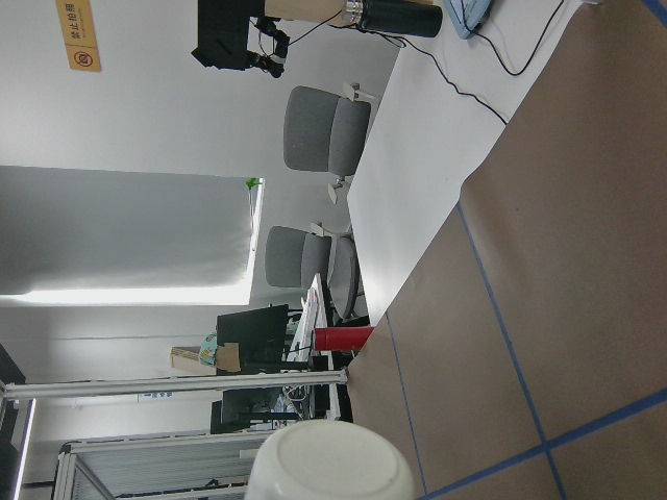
[request] What distance separates the surface at (618, 89) from the camera, in centimeters?
[reply] I'd say 50.2 centimetres.
[request] Which has the larger depth value, the surface at (412, 403) or the surface at (515, 18)?
[reply] The surface at (412, 403) lies farther out.
[request] Checking: how far is the surface at (530, 300) from my camera right now, in centimeters?
[reply] The depth is 63.6 centimetres.
[request] Estimate the camera's range to the surface at (362, 189). [centimeters]
[reply] Somewhere near 168.0 centimetres.
